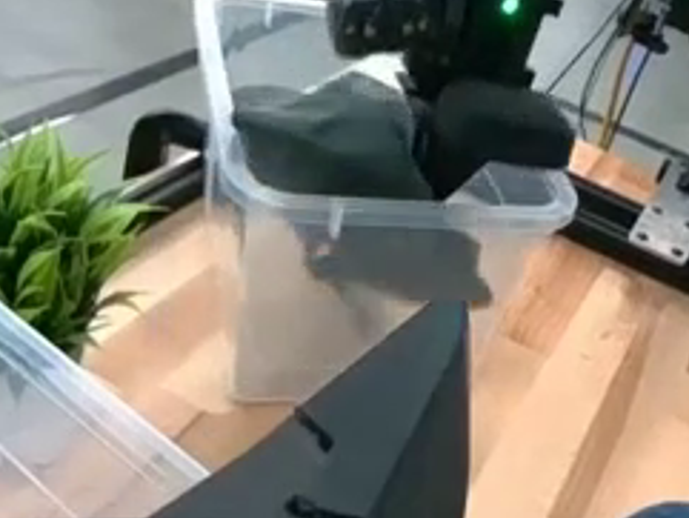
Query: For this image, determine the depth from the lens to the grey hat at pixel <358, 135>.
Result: Approximately 0.482 meters
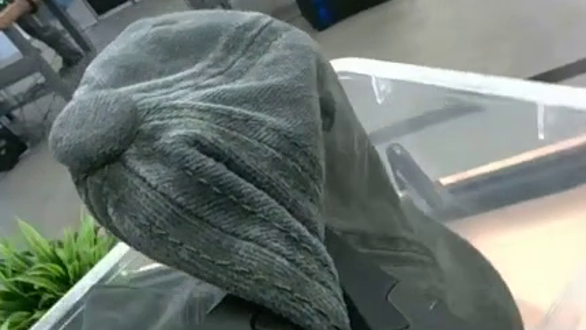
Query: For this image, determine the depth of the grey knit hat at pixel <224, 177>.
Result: Approximately 0.073 meters
